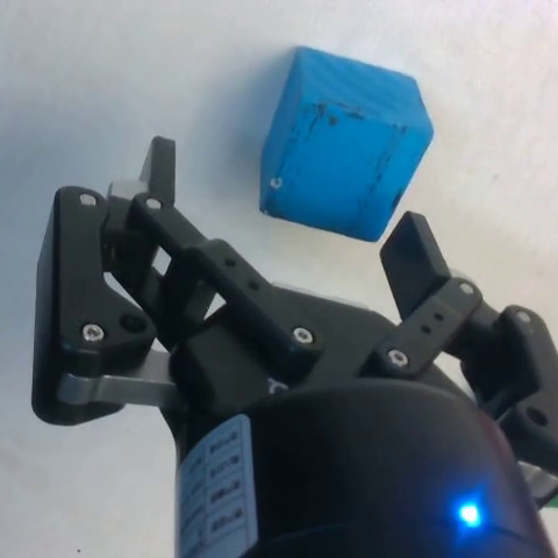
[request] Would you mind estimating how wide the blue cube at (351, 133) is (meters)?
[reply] 0.060 m
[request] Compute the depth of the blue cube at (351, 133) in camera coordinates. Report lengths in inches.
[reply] Somewhere near 9.9 in.
